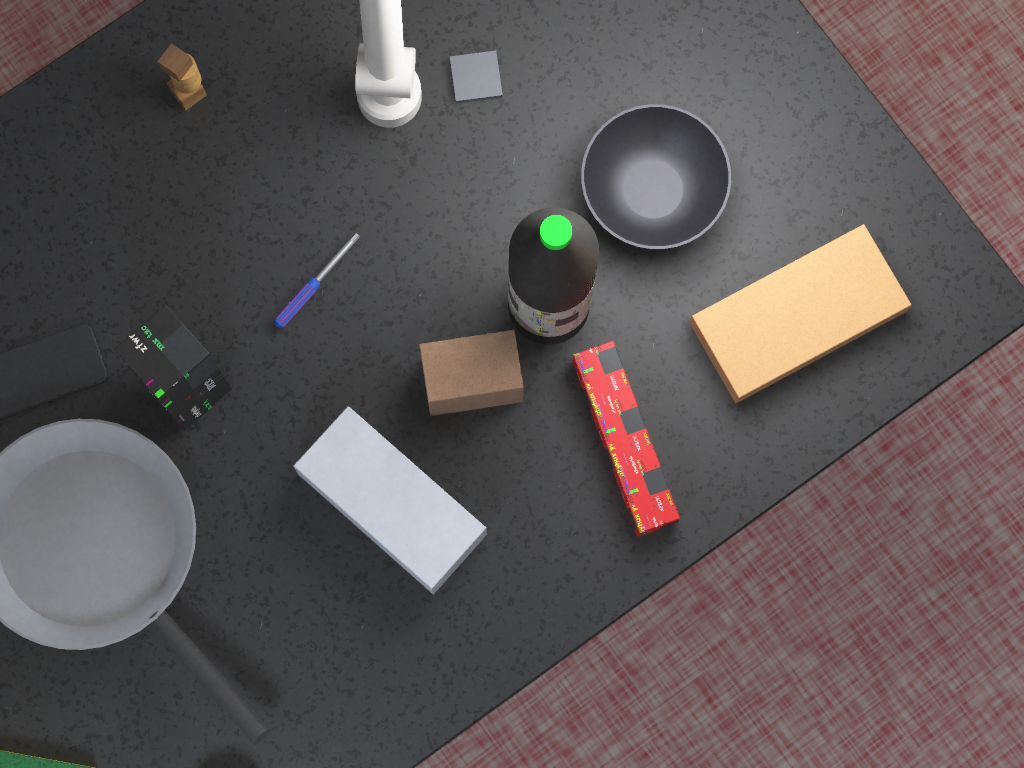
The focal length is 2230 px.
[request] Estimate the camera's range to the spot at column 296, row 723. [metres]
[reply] approx. 2.30 metres
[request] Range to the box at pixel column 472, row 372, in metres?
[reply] approx. 2.29 metres
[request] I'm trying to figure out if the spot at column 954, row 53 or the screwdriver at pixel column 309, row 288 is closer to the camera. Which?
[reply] the screwdriver at pixel column 309, row 288
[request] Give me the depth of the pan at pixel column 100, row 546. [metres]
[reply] approx. 2.33 metres
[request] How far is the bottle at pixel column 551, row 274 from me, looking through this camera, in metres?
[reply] approx. 2.13 metres
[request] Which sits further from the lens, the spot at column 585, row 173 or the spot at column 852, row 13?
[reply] the spot at column 852, row 13
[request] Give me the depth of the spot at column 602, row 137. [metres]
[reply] approx. 2.38 metres
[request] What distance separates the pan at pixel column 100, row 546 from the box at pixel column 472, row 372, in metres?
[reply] approx. 0.43 metres
